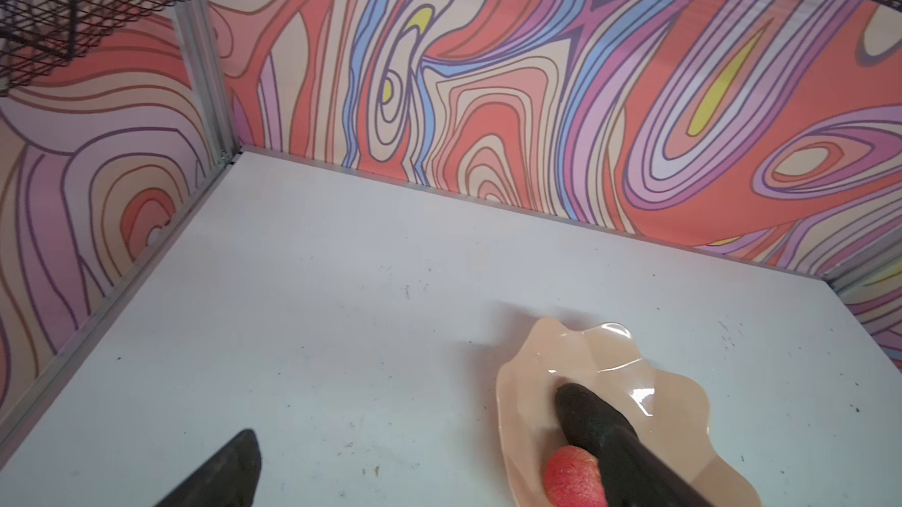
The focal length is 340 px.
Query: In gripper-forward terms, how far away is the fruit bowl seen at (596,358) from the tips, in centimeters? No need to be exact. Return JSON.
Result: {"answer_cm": 25}
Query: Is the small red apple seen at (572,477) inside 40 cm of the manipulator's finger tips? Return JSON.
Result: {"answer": true}
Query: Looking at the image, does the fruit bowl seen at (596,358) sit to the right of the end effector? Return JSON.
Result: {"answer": true}
